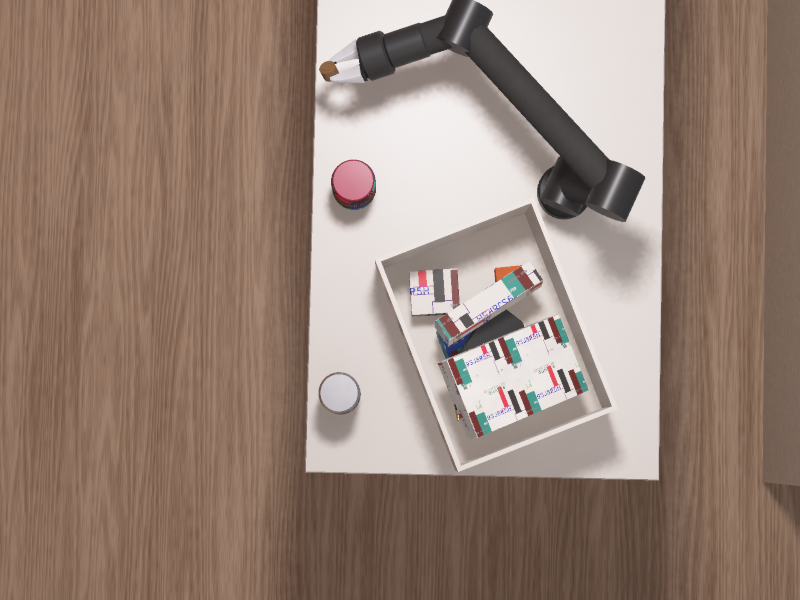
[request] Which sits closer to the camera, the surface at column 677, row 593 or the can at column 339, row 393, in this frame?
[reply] The can at column 339, row 393
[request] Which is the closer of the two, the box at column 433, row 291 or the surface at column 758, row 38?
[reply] The box at column 433, row 291
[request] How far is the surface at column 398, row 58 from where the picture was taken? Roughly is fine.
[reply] 3.5 m
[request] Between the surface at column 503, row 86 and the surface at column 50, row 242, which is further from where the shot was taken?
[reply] The surface at column 50, row 242
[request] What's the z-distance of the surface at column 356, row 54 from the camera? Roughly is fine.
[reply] 3.5 m
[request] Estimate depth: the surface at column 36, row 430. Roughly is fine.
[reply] 4.3 m
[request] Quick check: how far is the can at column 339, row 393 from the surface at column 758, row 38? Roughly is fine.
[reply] 1.5 m
